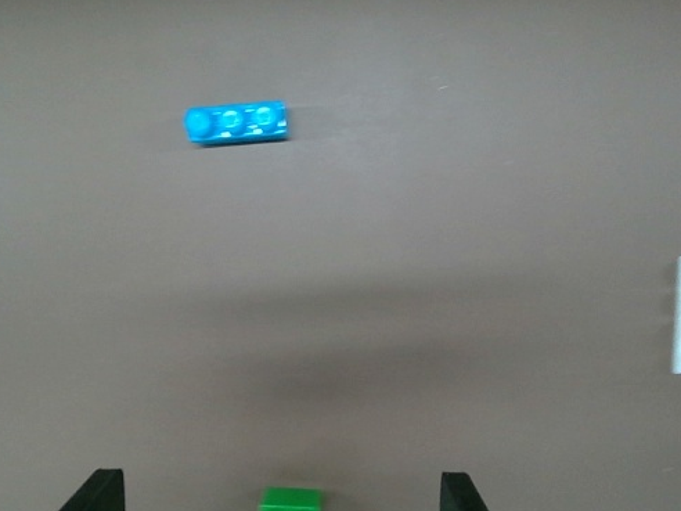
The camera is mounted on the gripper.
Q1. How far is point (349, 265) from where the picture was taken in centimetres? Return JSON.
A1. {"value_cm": 57.5}

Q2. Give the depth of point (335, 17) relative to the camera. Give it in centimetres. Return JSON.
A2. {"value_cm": 54.5}

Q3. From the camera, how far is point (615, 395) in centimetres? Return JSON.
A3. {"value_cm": 58.8}

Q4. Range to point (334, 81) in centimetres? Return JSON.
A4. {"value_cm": 55.3}

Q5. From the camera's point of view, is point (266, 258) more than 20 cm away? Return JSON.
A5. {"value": true}

